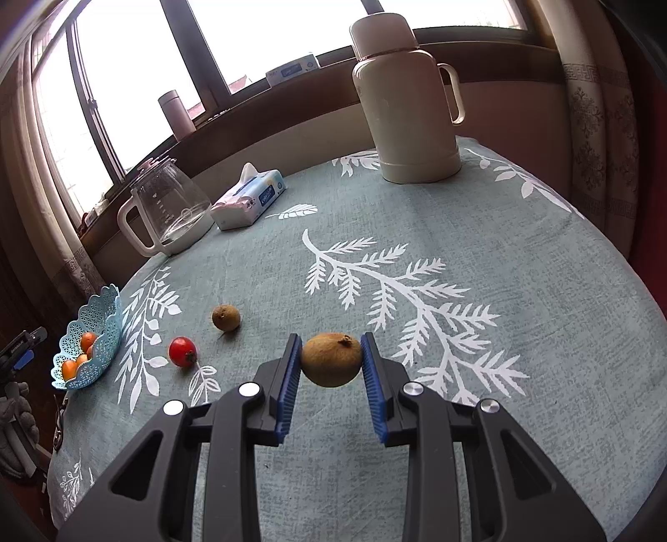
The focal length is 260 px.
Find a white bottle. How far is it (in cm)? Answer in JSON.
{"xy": [397, 79], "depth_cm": 23.8}
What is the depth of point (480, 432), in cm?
5.6
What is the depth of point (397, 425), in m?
0.067
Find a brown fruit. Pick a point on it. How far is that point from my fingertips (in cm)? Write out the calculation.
Where the fingertips would meet: at (333, 346), depth ≈ 12.9 cm
Brown fruit: at (332, 356), depth ≈ 10.6 cm
Forward = object depth - fingertip depth = 10.6 - 12.9 = -2.3 cm
Right of the fingertips ≈ -0.1 cm
Down from the fingertips ≈ -0.2 cm
Distance = √(forward² + right² + down²) = √((-2.3)² + (-0.1)² + (-0.2)²) = 2.3 cm
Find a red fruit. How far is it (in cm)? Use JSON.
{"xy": [181, 349], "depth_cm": 20.0}
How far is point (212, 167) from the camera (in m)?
0.607
